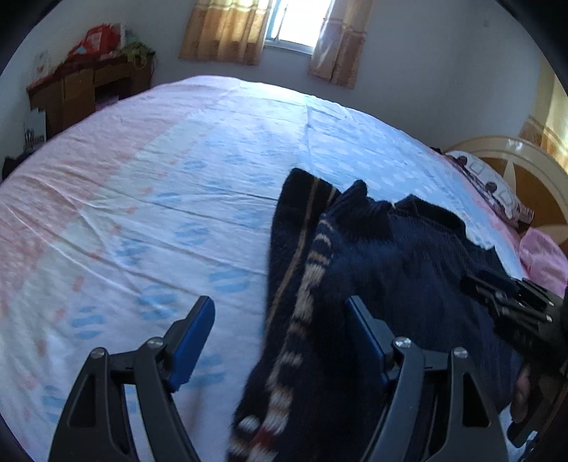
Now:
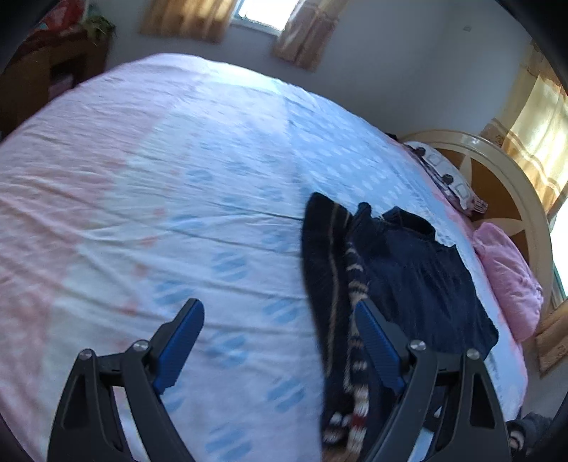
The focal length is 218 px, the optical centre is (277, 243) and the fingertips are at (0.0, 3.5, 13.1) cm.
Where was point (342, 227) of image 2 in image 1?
[325, 203]
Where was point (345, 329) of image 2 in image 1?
[290, 308]
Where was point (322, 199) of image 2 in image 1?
[301, 174]
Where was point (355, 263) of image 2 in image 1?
[320, 233]
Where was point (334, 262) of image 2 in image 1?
[304, 237]
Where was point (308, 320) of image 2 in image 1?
[259, 297]
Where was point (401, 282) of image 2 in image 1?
[403, 271]
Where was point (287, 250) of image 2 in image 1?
[258, 227]
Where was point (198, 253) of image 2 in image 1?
[167, 221]
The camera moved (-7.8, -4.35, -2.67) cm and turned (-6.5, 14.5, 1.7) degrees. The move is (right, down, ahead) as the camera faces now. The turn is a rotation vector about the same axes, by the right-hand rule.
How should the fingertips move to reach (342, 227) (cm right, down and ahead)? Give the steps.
In image 1: (325, 203)
Lens distortion: small
With the camera's turn undone = (325, 203) rotated by (6.5, -14.5, -1.7) degrees = (268, 177)
Shift in x = 268 - 342 = -74 px
Pixels from centre = 268 - 277 = -9 px
Depth = (focal length · move right - pixels from centre · move ahead) / shift = (218 · (-7.8) - (-9) · (-2.67)) / (-74) = (-1700.4 - 24.03) / (-74) = -1724.43 / (-74) = 23.3 cm
Right of the camera ≈ 7.2 cm
Down from the camera ≈ -1.7 cm
From the fingertips = (right, down, depth) - fingertips = (7.2, -1.7, 23.3) - (0.0, 3.5, 13.1) = (7.2, -5.2, 10.2) cm
Between the fingers? no
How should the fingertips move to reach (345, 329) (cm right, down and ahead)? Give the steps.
In image 1: (290, 308)
Lens distortion: small
With the camera's turn undone = (290, 308) rotated by (6.5, -14.5, -1.7) degrees = (236, 283)
Shift in x = 236 - 345 = -109 px
Pixels from centre = 236 - 277 = -41 px
Depth = (focal length · move right - pixels from centre · move ahead) / shift = (218 · (-7.8) - (-41) · (-2.67)) / (-109) = (-1700.4 - 109.47) / (-109) = -1809.87 / (-109) = 16.6 cm
Right of the camera ≈ 5.7 cm
Down from the camera ≈ 7.2 cm
From the fingertips = (right, down, depth) - fingertips = (5.7, 7.2, 16.6) - (0.0, 3.5, 13.1) = (5.7, 3.7, 3.5) cm
Between the fingers? no
